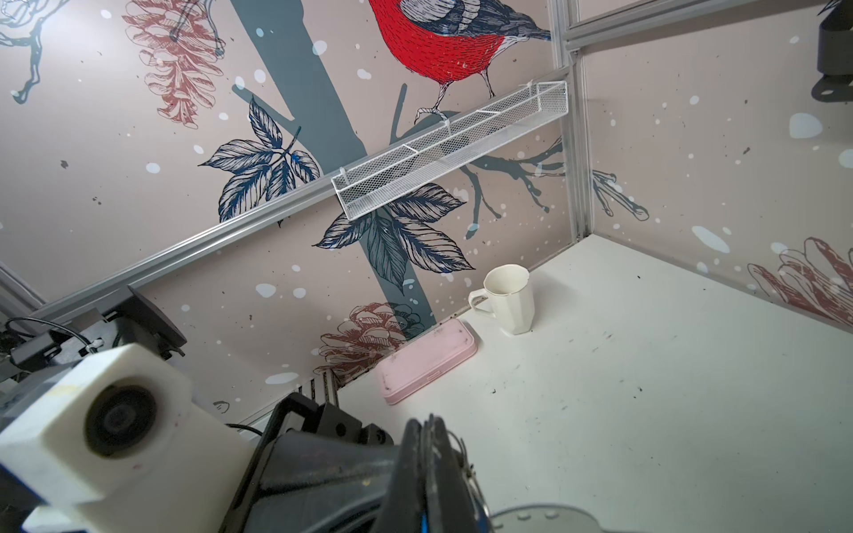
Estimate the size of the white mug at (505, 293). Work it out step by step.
True size ~ 10.8 cm
Edge pixels: (484, 279), (534, 312)
Apparent size = sqrt((534 - 484)**2 + (312 - 279)**2) = 60 px
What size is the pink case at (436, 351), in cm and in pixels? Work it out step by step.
True size ~ 19.6 cm
Edge pixels: (381, 386), (469, 332)
Apparent size = sqrt((469 - 381)**2 + (386 - 332)**2) = 103 px
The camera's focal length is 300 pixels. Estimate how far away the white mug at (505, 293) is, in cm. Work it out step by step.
Distance from the camera = focal length * true size / apparent size = 300 * 10.8 / 60 = 54.0 cm
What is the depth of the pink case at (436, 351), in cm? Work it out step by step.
Distance from the camera = focal length * true size / apparent size = 300 * 19.6 / 103 = 57.1 cm
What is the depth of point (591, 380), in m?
0.471
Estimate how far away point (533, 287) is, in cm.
67.8
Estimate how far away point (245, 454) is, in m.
0.140
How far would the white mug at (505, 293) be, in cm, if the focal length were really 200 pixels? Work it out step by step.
Distance from the camera = focal length * true size / apparent size = 200 * 10.8 / 60 = 36.0 cm
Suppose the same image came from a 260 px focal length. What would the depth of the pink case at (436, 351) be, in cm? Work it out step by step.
Distance from the camera = focal length * true size / apparent size = 260 * 19.6 / 103 = 49.5 cm
